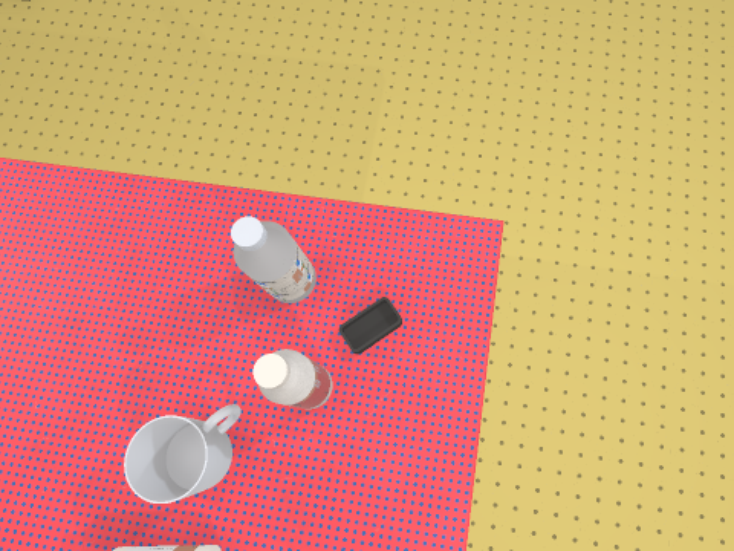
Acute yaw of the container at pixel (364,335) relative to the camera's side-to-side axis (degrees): 33
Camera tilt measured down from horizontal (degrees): 72
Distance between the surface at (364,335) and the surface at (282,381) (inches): 6.9
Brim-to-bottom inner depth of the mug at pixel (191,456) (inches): 3.0
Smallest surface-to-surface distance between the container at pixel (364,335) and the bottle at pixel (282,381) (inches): 1.4
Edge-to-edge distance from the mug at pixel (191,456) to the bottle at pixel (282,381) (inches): 1.7
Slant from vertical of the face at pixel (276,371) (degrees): 89
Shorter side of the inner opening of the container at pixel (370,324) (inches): 1.2
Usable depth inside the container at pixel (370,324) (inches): 0.5
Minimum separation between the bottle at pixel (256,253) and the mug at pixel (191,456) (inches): 4.9
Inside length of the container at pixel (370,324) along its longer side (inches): 2.4
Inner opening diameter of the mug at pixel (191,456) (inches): 3.1
